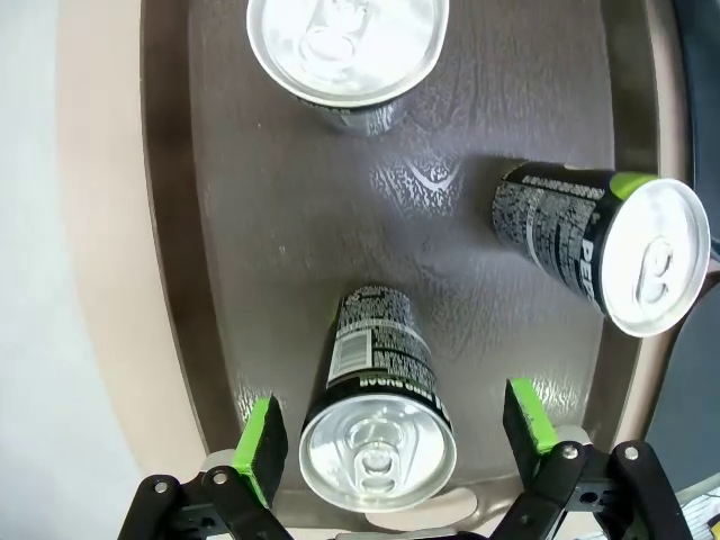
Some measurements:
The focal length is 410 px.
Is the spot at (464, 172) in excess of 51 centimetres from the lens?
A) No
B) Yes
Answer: A) No
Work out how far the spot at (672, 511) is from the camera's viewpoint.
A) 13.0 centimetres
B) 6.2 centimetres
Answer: B) 6.2 centimetres
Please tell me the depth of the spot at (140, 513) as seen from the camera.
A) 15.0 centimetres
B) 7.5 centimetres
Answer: B) 7.5 centimetres
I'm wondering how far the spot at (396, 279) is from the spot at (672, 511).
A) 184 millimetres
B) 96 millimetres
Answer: A) 184 millimetres
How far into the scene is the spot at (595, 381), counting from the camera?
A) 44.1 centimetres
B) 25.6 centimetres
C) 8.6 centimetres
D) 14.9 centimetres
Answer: B) 25.6 centimetres
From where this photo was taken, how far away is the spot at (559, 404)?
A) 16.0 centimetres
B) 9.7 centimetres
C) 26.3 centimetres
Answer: C) 26.3 centimetres
